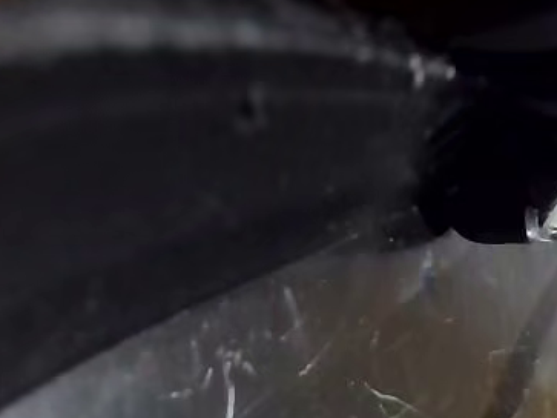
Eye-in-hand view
point 246,292 camera range: 97 millimetres
point 427,88 depth from viewpoint: 86 millimetres
camera depth of point 261,368: 92 millimetres
